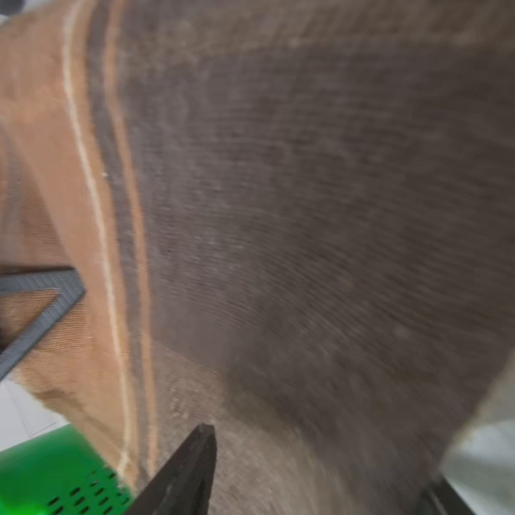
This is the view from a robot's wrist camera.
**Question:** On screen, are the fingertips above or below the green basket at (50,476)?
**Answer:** The fingertips appear above the green basket at (50,476) in the picture.

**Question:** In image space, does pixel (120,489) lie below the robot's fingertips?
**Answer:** Yes.

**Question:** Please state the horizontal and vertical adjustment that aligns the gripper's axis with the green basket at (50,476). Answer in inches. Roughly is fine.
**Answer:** Go 7 in left and 5 in down.

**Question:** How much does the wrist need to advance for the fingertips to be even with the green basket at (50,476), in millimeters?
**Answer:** That'd be 62 mm.

